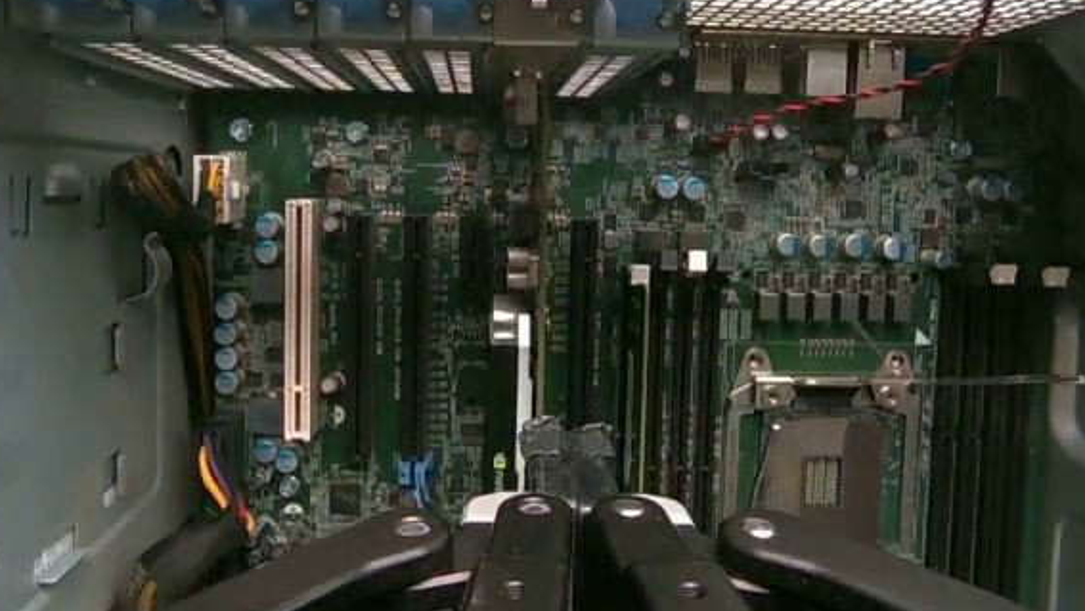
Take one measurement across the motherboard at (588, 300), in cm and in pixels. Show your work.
Real size ≈ 27.4 cm
Edges: (216, 303), (941, 299)
Size in pixels = √((941 − 216)² + (303 − 299)²) = 725 px
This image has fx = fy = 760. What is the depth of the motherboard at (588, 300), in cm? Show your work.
Distance = focal length × real size / size in pixels = 760 × 27.4 / 725 = 28.7 cm
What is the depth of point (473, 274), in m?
0.278
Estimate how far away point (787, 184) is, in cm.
28.6
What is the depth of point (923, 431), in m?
0.293
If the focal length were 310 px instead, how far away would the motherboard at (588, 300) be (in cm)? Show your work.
Distance = focal length × real size / size in pixels = 310 × 27.4 / 725 = 11.7 cm
